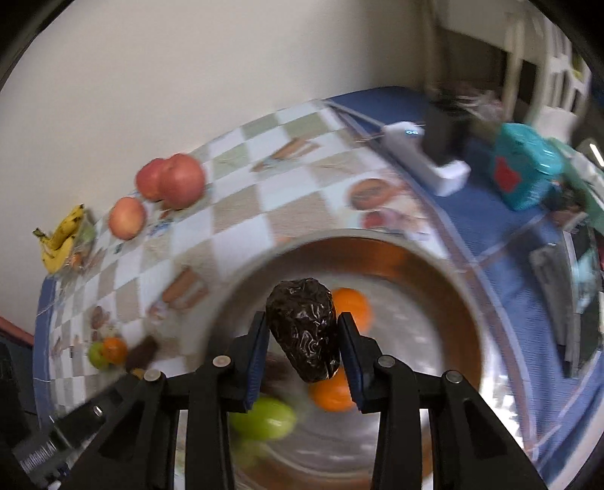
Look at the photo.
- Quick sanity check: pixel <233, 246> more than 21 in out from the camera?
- Nope.
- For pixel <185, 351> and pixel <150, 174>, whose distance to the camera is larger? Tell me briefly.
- Pixel <150, 174> is further.
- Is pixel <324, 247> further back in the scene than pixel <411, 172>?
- Nope.
